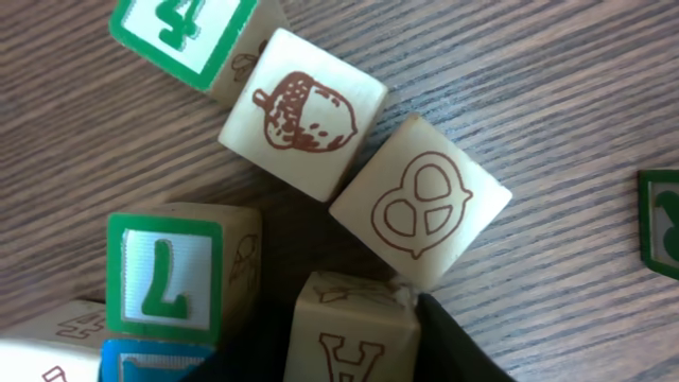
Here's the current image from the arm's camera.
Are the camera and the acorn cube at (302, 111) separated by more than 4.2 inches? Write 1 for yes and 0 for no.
0

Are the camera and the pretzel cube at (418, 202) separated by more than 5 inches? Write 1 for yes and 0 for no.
0

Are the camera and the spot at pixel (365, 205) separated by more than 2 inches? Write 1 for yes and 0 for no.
1

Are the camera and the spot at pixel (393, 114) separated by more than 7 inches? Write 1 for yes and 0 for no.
0

